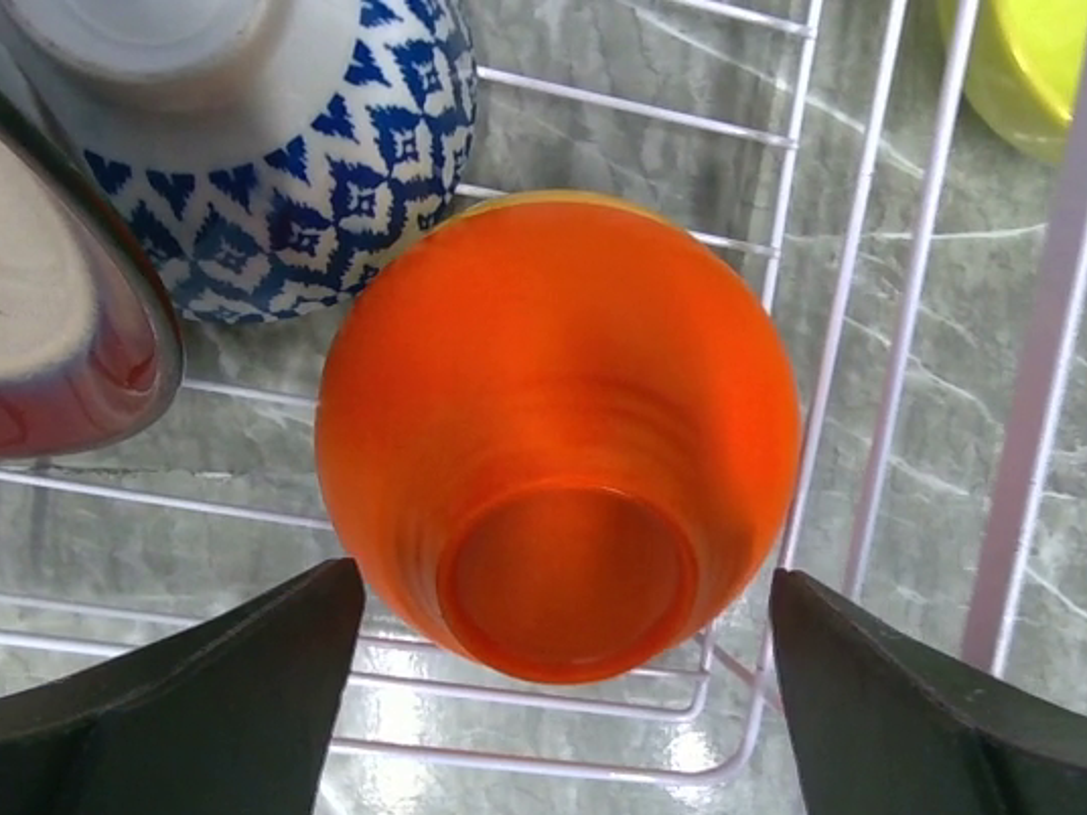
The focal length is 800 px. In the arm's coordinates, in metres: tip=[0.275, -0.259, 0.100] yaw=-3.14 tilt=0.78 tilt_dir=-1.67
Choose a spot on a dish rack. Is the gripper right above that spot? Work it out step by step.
Dish rack: pixel (700, 670)
Where the gripper would land: (564, 586)
Offset right in the image ≈ 0.048 m
Offset up in the image ≈ -0.047 m
Image right, in the arm's axes = (cos(yaw), sin(yaw)) = (cos(-3.14), sin(-3.14)) = (-1.000, -0.002)
Image up, in the arm's axes = (-sin(yaw), cos(yaw)) = (0.002, -1.000)
Move = offset right × image right + offset up × image up = 0.048 × (-1.000, -0.002) + (-0.047) × (0.002, -1.000) = (-0.048, 0.047) m
New position = tip + move = (0.275, -0.259) + (-0.048, 0.047) = (0.227, -0.212) m
Length of the move = √((-0.048)² + 0.047²) = 0.067 m
Lined up (within 0.02 m)? 0.067 ≥ 0.02, so no
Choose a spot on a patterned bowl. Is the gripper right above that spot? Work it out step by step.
Patterned bowl: pixel (276, 142)
Where the gripper would land: (564, 586)
Offset right in the image ≈ -0.056 m
Offset up in the image ≈ 0.085 m
Image right, in the arm's axes = (cos(yaw), sin(yaw)) = (cos(-3.14), sin(-3.14)) = (-1.000, -0.002)
Image up, in the arm's axes = (-sin(yaw), cos(yaw)) = (0.002, -1.000)
Move = offset right × image right + offset up × image up = -0.056 × (-1.000, -0.002) + 0.085 × (0.002, -1.000) = (0.056, -0.085) m
New position = tip + move = (0.275, -0.259) + (0.056, -0.085) = (0.331, -0.344) m
Length of the move = √(0.056² + (-0.085)²) = 0.102 m
Lined up (within 0.02 m)? 0.102 ≥ 0.02, so no
